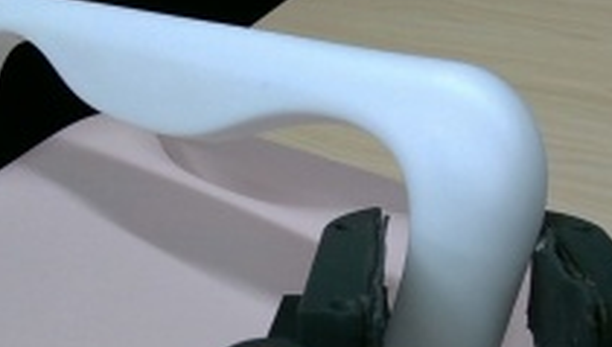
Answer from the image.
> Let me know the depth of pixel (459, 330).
Approx. 0.093m.
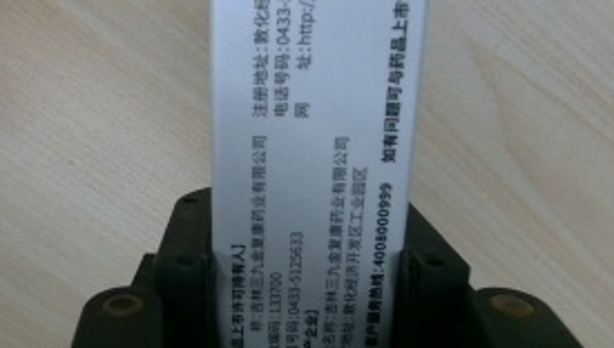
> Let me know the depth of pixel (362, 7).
Approx. 0.075m.
